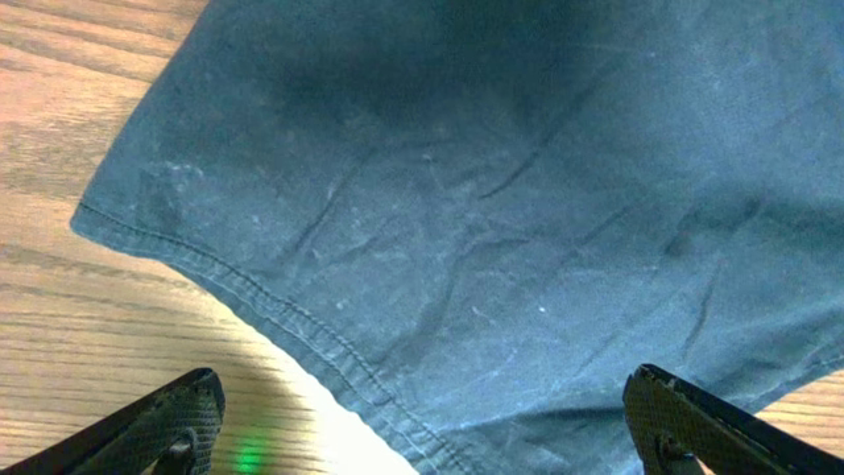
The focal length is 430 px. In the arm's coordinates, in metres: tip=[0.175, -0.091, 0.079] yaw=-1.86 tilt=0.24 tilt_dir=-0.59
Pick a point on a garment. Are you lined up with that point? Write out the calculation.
Garment: at (499, 193)
Where the gripper would land: (408, 266)
Gap right in the image ≈ 0.038 m
Gap up in the image ≈ 0.032 m
Image right, in the arm's axes = (cos(yaw), sin(yaw)) = (cos(-1.86), sin(-1.86)) = (-0.285, -0.958)
Image up, in the arm's axes = (-sin(yaw), cos(yaw)) = (0.958, -0.285)
Move = gap right × image right + gap up × image up = 0.038 × (-0.285, -0.958) + 0.032 × (0.958, -0.285) = (0.020, -0.046) m
New position = tip + move = (0.175, -0.091) + (0.020, -0.046) = (0.195, -0.137) m
Distance to move = √(0.020² + (-0.046)²) = 0.050 m
Lined up (within 0.02 m)? 0.050 ≥ 0.02, so no
